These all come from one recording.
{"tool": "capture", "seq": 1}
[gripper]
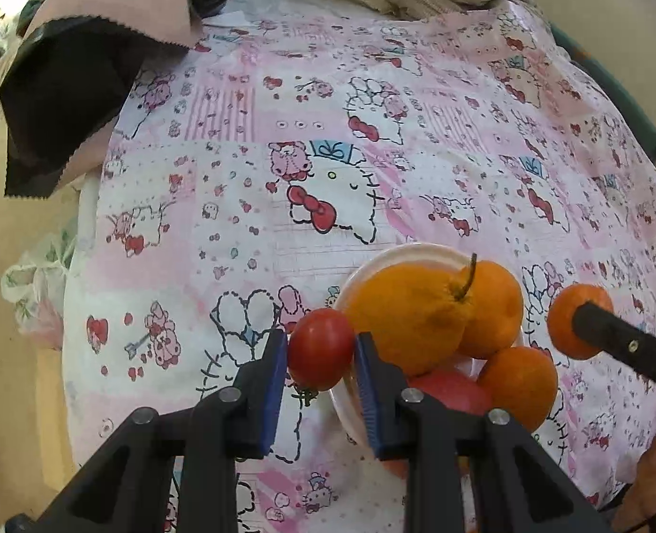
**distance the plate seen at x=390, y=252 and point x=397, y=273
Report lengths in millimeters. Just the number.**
65

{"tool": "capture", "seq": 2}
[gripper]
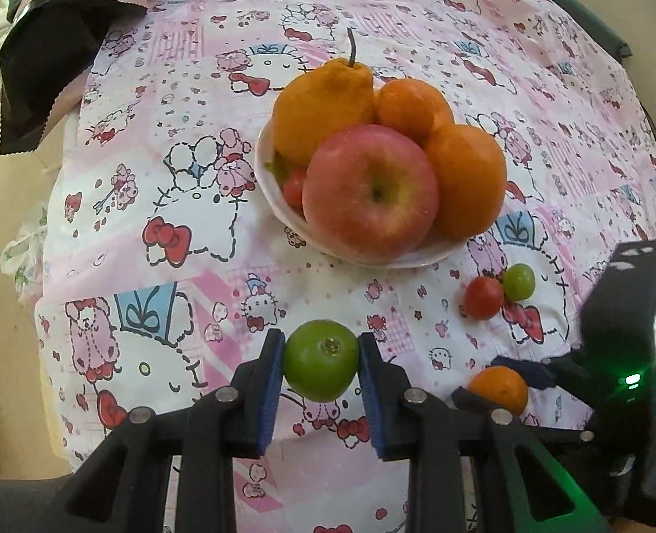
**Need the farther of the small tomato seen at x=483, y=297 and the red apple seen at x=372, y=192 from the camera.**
small tomato

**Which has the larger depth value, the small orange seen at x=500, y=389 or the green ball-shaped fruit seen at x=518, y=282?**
green ball-shaped fruit

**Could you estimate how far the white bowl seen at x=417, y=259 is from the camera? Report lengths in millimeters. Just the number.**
196

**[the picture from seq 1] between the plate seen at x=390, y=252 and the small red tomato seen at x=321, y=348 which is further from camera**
plate

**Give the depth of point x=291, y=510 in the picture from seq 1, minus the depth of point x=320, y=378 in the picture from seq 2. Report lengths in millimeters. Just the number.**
58

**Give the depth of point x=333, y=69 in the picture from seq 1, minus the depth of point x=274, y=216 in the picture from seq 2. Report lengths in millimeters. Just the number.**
166

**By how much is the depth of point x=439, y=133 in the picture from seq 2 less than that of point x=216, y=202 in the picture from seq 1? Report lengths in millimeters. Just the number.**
85

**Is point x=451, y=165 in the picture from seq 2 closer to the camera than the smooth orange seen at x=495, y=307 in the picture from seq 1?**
Yes.

